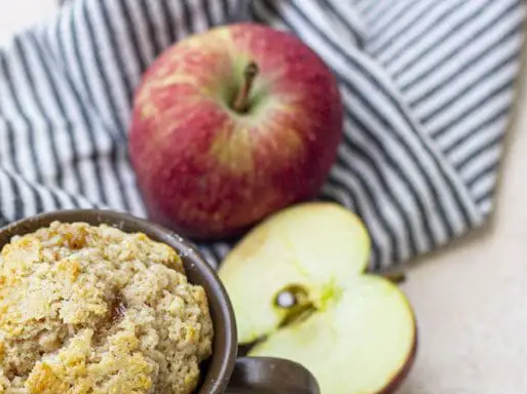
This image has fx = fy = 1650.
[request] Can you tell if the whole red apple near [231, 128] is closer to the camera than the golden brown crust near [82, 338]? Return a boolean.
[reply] False
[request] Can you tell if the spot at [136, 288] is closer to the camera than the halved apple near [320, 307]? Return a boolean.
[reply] True
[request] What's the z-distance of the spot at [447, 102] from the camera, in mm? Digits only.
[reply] 578
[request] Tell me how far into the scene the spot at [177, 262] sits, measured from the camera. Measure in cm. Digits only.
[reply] 46.8
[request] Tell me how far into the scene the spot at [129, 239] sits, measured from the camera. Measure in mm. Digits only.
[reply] 467
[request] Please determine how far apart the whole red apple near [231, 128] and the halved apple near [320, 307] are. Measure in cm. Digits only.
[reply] 6.5
